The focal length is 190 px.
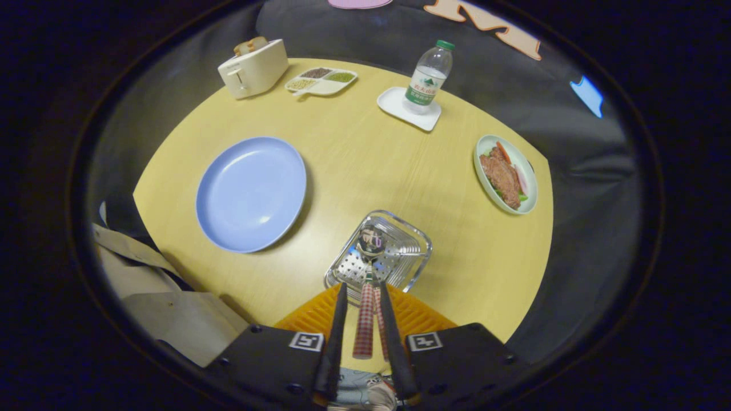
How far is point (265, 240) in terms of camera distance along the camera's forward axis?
0.786 feet

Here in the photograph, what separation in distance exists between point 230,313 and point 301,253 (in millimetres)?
196

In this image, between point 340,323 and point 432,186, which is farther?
point 432,186

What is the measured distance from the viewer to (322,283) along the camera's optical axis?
253 millimetres

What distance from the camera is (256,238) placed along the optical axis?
244 millimetres

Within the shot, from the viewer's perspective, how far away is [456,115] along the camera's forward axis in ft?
1.24

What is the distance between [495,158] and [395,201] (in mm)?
248

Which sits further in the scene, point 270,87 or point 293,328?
point 270,87

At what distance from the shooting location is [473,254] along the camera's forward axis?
0.951 feet

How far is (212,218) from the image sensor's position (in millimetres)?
236

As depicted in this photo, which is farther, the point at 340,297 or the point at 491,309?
the point at 491,309

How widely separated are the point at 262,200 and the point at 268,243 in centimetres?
8.6

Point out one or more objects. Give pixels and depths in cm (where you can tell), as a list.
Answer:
- white toaster [254,68]
- wire cutlery holder [399,250]
- water bottle [428,77]
- spoon [371,241]
- blue plate [250,193]: 26.6 cm
- round yellow table [365,160]: 31.4 cm

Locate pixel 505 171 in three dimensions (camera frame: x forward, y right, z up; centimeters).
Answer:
(29.6, 27.4, 9.6)

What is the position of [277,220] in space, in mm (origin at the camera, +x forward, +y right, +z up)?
(257, -138, -12)

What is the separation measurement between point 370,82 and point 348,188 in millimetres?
363

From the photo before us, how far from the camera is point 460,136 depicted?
357 millimetres

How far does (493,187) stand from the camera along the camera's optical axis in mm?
311
